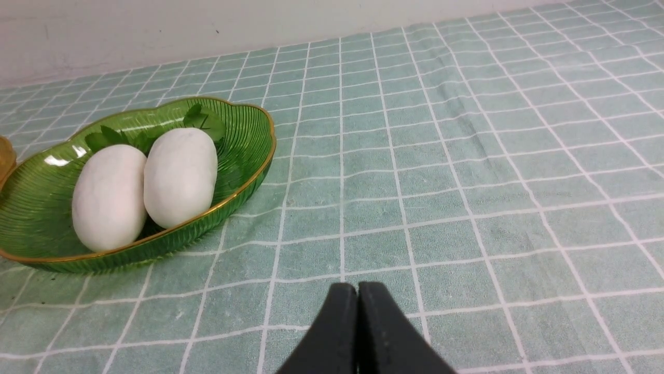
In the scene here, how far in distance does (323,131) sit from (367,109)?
62mm

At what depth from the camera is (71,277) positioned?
0.357 meters

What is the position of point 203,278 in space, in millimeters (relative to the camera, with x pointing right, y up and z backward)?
(-99, -59, -336)

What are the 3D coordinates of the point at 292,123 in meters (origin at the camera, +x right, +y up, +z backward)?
(-0.055, 0.080, -0.520)

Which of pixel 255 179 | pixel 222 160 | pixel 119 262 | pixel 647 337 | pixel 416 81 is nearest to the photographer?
pixel 647 337

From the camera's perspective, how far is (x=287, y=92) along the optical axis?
597 millimetres

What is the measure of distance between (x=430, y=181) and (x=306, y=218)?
4.23 inches

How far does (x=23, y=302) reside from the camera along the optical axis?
1.124 ft

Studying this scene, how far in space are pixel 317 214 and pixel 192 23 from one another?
0.501m

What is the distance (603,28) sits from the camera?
607 millimetres

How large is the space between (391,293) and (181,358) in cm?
13.3

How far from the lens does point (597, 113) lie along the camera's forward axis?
0.435m

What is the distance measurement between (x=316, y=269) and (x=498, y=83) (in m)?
0.324

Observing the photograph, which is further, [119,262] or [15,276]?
[15,276]

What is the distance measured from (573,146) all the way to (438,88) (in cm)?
18.0

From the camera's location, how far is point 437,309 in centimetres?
28.2

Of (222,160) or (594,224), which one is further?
(222,160)

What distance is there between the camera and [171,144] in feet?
1.311

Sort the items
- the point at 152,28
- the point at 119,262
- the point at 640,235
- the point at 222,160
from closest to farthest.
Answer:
the point at 640,235 → the point at 119,262 → the point at 222,160 → the point at 152,28

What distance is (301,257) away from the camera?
33.6cm

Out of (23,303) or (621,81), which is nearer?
(23,303)

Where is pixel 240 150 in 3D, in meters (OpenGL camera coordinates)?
(-0.102, 0.044, -0.470)

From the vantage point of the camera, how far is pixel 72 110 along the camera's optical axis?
65.4 cm
